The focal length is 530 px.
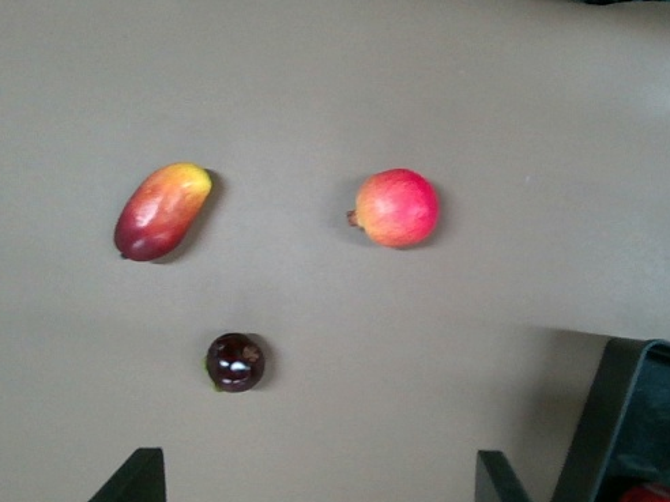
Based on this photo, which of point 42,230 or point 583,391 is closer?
point 583,391

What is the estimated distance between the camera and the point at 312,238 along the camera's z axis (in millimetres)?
565

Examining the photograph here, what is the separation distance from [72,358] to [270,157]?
322 millimetres

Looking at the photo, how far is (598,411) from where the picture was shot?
471mm

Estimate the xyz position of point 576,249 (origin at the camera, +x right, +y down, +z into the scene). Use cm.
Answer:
(24.3, -0.1, 52.2)

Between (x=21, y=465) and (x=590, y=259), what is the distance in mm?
673

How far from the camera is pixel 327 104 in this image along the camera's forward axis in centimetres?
56.8

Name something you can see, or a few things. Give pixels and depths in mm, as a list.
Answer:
- box (614, 407): 432 mm

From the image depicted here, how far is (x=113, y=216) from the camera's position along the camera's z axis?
1.972 ft

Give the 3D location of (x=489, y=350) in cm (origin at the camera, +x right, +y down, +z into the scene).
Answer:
(15.9, 10.2, 53.2)

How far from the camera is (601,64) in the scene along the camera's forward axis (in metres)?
0.526

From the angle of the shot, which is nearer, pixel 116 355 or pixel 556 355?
pixel 556 355

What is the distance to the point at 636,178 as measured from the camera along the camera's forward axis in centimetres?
51.6

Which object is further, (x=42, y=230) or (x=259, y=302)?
(x=42, y=230)

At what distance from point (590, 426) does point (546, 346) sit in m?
0.086

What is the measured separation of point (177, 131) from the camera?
1.947ft

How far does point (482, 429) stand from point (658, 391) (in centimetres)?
17.7

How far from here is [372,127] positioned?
1.836 feet
